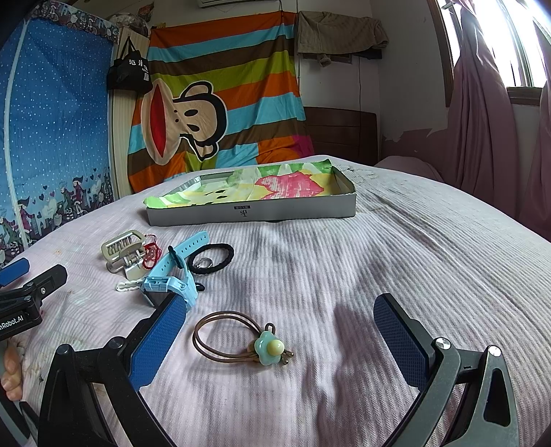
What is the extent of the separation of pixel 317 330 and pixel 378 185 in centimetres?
34.2

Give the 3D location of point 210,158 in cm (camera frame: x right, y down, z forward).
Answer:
(-43.0, -43.4, 140.0)

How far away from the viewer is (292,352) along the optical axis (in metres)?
0.138

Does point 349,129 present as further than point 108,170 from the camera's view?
Yes

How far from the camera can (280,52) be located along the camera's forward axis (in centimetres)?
139.9

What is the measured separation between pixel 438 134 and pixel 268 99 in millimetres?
1160

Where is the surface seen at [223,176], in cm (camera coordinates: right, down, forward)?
(-13.2, -12.1, 54.8)

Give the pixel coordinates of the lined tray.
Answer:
[251,212]

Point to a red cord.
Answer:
(152, 254)

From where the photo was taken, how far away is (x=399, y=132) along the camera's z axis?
1.345 m

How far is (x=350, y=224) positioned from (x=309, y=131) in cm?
154.3

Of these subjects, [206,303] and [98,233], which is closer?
[206,303]

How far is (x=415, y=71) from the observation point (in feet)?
3.186

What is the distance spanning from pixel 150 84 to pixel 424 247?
1728mm

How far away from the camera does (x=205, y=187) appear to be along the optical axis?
0.534 meters

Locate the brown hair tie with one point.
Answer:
(236,340)

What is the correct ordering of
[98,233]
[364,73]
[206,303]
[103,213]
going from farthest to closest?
1. [364,73]
2. [103,213]
3. [98,233]
4. [206,303]

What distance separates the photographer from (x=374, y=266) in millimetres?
202

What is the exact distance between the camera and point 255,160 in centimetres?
136.1

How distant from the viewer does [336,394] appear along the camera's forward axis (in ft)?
0.348
